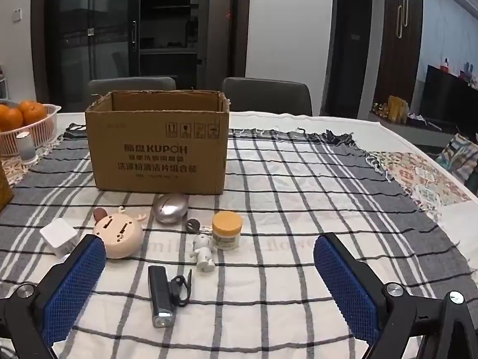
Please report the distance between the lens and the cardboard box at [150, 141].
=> 15 in
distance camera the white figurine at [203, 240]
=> 12 in
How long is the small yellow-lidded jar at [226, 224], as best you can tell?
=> 2 in
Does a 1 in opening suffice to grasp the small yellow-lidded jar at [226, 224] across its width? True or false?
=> False
